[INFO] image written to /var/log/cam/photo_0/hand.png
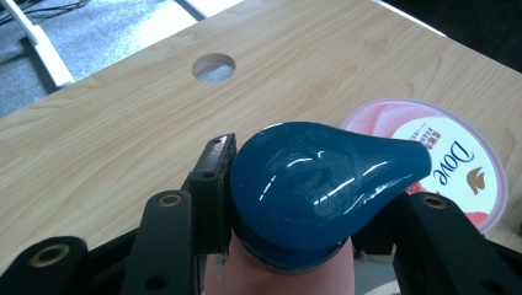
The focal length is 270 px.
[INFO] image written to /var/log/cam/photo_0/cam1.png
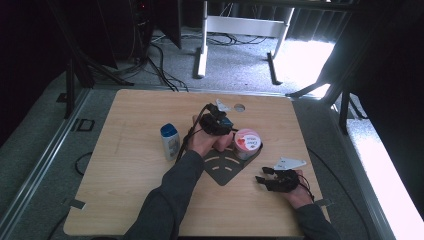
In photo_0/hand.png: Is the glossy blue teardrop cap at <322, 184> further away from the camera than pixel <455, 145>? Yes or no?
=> No.
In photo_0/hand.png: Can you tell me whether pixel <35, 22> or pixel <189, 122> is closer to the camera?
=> pixel <189, 122>
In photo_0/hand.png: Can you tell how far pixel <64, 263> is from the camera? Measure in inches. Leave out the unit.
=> 2.1
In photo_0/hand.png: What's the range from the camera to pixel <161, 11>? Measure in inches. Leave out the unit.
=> 57.8
